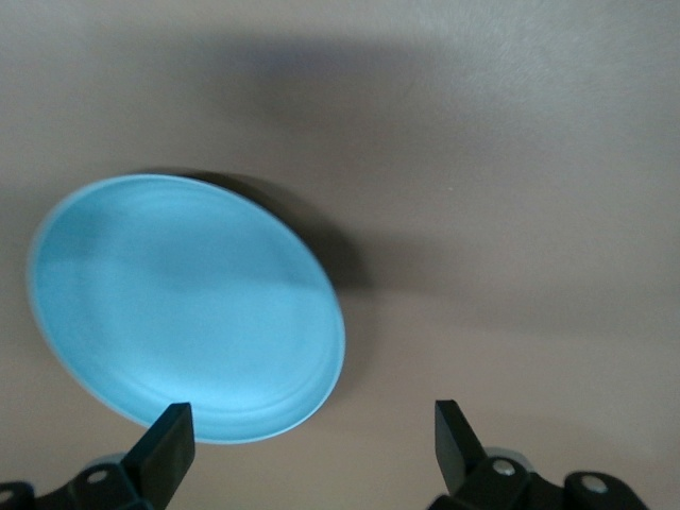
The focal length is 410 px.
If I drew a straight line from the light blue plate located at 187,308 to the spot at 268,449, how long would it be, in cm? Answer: 14.2cm
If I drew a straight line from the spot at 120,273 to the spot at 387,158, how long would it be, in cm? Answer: 19.1cm
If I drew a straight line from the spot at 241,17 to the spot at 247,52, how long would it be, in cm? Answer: 1.6cm
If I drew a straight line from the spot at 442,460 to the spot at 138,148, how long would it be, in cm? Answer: 22.7cm
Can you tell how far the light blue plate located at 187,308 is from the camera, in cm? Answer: 28.2cm
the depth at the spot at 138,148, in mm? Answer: 240mm
